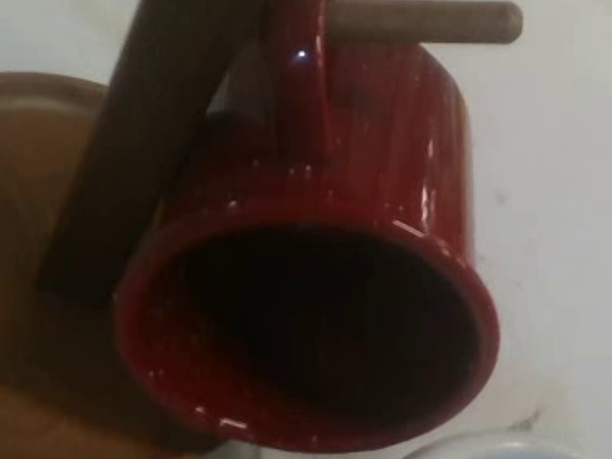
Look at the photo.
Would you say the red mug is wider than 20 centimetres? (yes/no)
no
